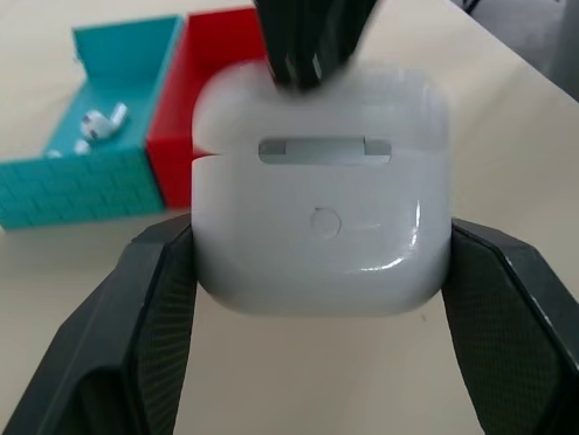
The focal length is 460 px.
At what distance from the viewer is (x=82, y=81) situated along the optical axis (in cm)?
37.4

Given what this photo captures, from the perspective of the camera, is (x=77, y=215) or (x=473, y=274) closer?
(x=473, y=274)

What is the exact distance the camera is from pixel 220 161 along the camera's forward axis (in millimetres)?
90

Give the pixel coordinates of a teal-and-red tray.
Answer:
[88,160]

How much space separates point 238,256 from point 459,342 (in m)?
0.045

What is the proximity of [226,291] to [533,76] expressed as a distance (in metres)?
0.297

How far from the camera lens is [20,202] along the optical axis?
0.744 feet

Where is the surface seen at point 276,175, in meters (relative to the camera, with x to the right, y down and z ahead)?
(-0.002, -0.008, 0.087)

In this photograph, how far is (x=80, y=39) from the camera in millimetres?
353

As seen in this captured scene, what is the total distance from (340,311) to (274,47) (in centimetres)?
5.1

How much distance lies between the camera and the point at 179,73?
275mm

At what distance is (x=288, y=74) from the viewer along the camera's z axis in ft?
0.279

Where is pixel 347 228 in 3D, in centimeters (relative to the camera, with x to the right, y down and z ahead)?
(1.1, 0.2, 8.7)

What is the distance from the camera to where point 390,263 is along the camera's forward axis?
8.6cm

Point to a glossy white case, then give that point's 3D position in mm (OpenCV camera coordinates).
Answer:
(322, 218), at (6, 0, 87)

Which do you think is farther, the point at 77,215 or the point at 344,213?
the point at 77,215

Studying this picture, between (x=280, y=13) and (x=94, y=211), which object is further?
(x=94, y=211)

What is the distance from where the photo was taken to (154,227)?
93 mm

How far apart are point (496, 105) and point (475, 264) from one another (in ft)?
0.757
